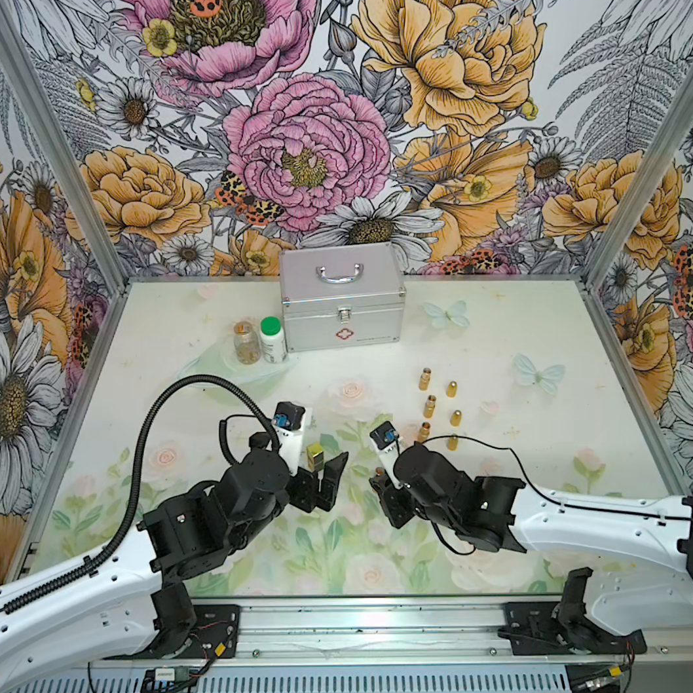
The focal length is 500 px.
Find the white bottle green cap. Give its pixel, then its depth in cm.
(272, 328), 101.7 cm
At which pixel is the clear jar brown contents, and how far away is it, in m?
(247, 346), 1.055 m
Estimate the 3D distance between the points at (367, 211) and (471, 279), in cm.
35.2
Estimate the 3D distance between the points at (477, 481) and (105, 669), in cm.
60.7
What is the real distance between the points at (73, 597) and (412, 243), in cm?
95.8
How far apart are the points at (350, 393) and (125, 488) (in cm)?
45.8
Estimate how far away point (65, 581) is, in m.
0.480
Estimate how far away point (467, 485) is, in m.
0.650
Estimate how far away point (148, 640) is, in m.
0.625
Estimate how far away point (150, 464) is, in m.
0.935
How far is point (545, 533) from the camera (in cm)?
55.4
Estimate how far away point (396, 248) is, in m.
1.217
